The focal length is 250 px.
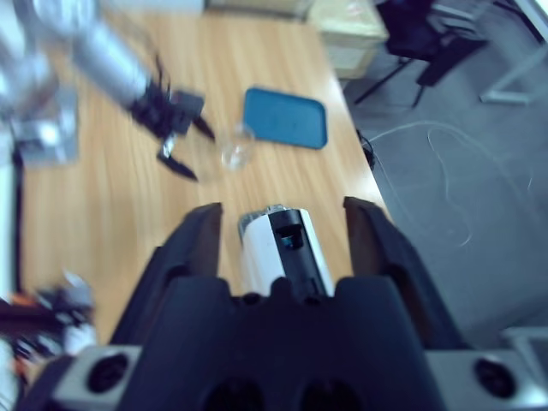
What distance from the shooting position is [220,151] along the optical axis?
2.040 feet

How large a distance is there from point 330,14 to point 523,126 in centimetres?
247.7

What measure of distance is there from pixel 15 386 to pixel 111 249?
26.1 centimetres

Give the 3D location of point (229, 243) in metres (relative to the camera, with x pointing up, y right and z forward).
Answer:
(-0.056, -0.111, 0.551)

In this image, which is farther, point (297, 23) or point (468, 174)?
point (468, 174)

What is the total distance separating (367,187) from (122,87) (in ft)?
1.92

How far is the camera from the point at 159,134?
0.42m

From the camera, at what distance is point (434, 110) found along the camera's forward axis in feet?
6.99

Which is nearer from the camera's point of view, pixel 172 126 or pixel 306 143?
pixel 172 126

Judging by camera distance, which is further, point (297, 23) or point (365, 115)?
point (365, 115)

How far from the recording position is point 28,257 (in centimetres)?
45.2

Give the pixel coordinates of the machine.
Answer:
[278,248]

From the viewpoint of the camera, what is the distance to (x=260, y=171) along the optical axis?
0.63m

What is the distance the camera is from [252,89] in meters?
0.70

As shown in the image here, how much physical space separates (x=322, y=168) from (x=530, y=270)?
203.7cm

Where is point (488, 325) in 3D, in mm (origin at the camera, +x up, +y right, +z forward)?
(-649, 1246, 1503)

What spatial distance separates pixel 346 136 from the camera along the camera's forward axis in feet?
2.44

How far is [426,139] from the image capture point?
197.4 centimetres
